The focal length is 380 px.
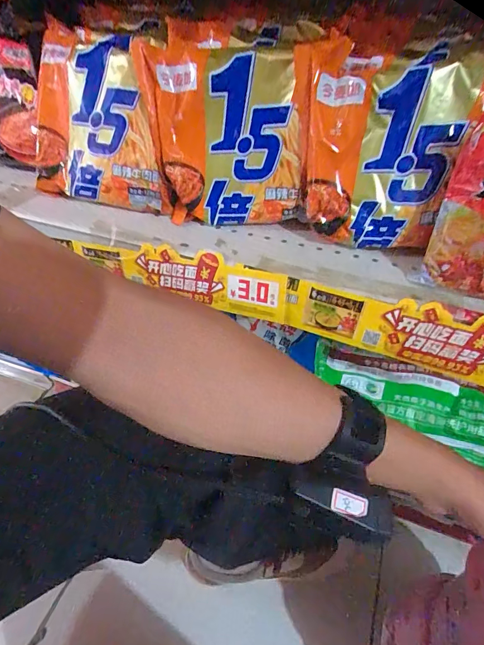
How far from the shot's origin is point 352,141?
33.9 centimetres

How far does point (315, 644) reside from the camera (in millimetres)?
574

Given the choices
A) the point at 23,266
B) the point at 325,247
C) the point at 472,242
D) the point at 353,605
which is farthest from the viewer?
the point at 353,605

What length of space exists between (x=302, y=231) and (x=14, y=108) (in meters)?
0.367

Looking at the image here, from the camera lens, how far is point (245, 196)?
386 mm

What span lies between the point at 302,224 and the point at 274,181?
50 millimetres

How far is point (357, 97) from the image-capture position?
322 mm

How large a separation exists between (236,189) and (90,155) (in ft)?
0.524

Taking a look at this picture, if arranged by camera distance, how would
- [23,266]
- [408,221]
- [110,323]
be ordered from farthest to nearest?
[408,221]
[110,323]
[23,266]

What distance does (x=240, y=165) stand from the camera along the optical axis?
0.380 m

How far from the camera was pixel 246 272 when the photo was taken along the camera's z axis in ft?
1.179

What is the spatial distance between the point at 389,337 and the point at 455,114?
188mm

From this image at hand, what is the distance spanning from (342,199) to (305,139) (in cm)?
6.3

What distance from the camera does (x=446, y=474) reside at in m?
0.268

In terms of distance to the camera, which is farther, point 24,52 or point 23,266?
point 24,52

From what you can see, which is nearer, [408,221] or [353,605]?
[408,221]

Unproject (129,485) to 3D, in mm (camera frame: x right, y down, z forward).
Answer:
(-110, 160, 372)

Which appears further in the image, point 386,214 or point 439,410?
point 439,410

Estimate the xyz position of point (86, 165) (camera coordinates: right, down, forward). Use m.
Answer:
(-0.164, -0.165, 0.419)

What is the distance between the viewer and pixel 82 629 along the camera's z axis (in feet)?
1.968

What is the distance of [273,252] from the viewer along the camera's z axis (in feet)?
1.257

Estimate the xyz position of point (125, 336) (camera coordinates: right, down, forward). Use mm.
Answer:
(-65, 8, 216)

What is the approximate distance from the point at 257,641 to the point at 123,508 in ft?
1.381
